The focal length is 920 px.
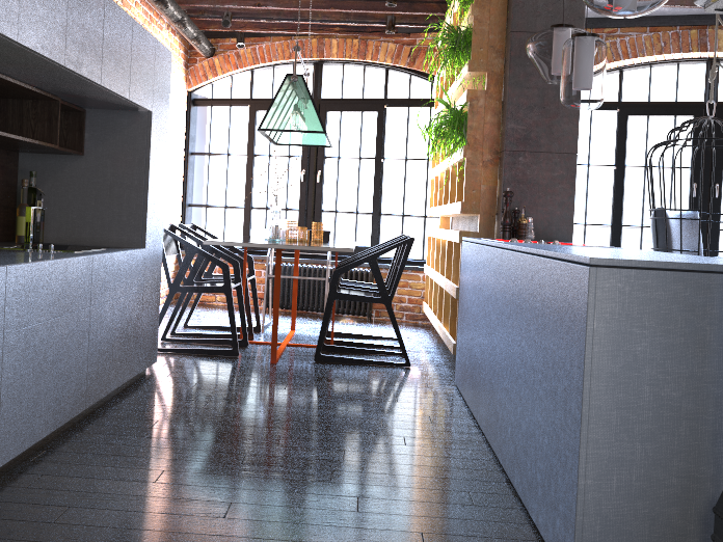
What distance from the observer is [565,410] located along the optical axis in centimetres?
251

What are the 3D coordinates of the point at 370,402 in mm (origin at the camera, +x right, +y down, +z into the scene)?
(41, 654, 4645)

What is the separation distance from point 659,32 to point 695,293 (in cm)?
598

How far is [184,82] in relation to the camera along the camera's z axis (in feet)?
29.4

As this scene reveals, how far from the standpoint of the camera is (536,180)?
5251mm

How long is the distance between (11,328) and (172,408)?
134 centimetres

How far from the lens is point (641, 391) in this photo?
2.34 m

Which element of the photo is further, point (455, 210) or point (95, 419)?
point (455, 210)

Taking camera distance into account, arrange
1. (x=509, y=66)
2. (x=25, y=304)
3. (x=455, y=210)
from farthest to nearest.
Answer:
(x=455, y=210), (x=509, y=66), (x=25, y=304)

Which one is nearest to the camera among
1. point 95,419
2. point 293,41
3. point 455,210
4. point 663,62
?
point 95,419

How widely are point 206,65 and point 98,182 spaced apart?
4.50m

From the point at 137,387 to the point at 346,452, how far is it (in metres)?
1.48

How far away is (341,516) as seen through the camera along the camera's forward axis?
9.32ft

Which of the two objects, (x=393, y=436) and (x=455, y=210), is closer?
(x=393, y=436)

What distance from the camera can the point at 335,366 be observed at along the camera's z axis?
18.8 ft

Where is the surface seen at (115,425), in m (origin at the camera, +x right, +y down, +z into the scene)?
(-1.02, 0.64, 3.81)

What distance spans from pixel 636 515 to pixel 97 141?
3.41 metres

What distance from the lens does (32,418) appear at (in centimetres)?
322

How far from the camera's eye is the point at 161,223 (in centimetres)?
511

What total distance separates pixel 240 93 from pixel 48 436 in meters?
42.7

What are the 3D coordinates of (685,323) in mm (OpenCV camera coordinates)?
(792, 127, 2327)

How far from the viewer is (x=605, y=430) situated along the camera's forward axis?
234 centimetres

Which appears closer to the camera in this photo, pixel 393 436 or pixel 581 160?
pixel 393 436
